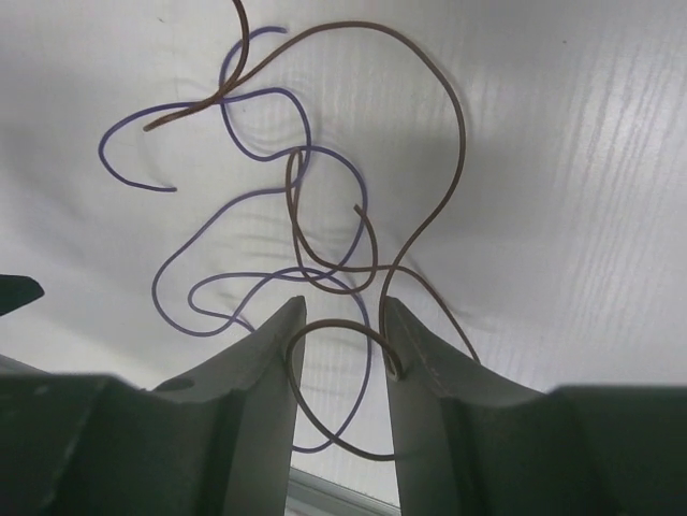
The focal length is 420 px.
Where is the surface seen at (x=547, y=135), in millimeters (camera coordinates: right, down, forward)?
(68, -42, 145)

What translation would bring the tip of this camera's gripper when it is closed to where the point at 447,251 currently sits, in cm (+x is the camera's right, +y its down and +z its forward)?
(4.1, -2.0, 2.1)

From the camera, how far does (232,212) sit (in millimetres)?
203

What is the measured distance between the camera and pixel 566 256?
0.152 metres

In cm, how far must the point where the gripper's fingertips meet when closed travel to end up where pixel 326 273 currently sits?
4.7

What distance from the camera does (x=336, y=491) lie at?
0.798 feet

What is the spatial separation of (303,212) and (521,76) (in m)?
0.100

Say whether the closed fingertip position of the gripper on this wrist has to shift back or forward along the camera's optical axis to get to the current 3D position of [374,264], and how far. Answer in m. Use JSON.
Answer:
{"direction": "forward", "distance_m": 0.035}

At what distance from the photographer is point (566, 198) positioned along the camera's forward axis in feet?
0.482

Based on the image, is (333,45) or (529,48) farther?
(333,45)

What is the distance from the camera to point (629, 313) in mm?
151

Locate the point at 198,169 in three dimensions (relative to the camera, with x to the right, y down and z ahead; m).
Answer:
(-0.073, -0.043, 0.202)

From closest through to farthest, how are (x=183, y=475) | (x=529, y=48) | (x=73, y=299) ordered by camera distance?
(x=183, y=475), (x=529, y=48), (x=73, y=299)

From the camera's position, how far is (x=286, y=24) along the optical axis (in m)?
0.167

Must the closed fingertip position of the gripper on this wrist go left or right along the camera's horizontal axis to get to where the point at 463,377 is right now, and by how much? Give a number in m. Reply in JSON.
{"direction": "right", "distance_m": 0.023}

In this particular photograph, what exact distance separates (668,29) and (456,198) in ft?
0.257

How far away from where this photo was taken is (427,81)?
155 mm

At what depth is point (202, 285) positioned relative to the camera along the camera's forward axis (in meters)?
0.225

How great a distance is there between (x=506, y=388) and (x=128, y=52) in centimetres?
21.4

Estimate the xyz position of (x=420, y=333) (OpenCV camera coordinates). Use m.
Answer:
(0.018, 0.019, 0.109)

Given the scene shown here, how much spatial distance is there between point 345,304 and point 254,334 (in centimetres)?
9.2

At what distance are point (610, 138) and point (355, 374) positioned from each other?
0.478 feet

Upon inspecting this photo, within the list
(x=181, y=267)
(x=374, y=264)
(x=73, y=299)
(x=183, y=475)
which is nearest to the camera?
(x=183, y=475)

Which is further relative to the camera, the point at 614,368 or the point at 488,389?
the point at 614,368

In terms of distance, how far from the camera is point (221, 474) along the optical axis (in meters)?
0.062

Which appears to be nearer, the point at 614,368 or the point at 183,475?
the point at 183,475

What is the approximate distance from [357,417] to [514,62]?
175 mm
